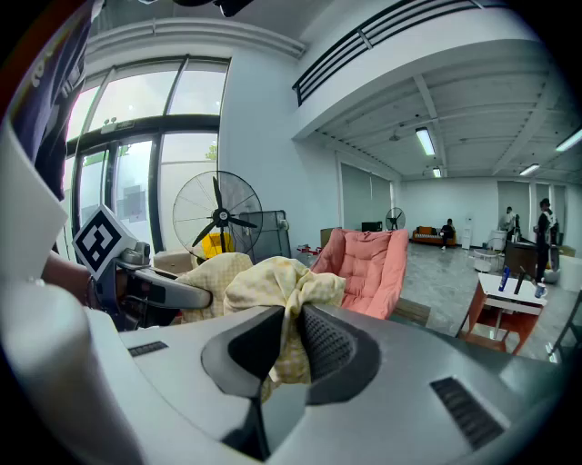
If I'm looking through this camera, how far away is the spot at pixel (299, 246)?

2.41 m

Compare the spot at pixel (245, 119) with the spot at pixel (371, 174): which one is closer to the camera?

the spot at pixel (245, 119)

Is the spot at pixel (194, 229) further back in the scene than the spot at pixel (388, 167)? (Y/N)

N

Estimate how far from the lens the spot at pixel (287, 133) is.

2.14 m

